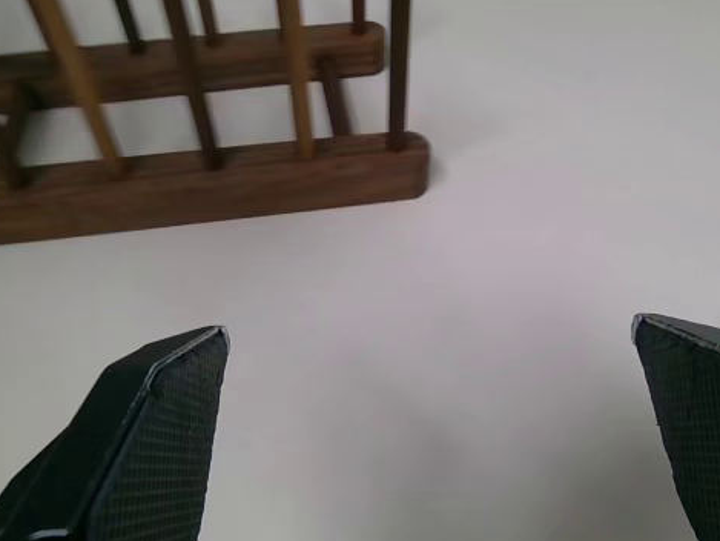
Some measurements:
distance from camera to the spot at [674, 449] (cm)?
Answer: It's about 8.5cm away.
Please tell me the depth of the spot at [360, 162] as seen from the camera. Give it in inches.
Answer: The spot at [360, 162] sits about 10.0in away.
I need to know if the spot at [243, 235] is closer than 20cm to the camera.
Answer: No
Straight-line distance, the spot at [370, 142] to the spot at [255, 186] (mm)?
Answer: 52mm
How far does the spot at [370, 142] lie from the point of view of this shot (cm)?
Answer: Its depth is about 26.1cm.
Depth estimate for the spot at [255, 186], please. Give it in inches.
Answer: Close to 10.1in.
